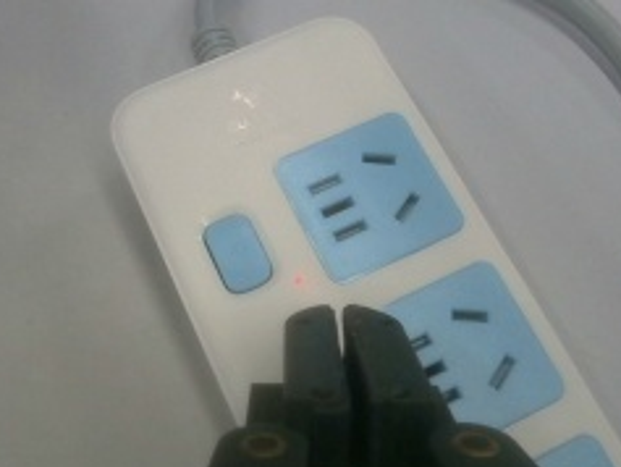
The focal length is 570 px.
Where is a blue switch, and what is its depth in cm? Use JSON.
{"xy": [239, 255], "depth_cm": 12.8}
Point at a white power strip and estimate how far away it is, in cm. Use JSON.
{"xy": [310, 205], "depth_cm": 13.0}
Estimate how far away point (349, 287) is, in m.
0.125
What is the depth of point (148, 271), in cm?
15.7
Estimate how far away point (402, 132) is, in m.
0.135
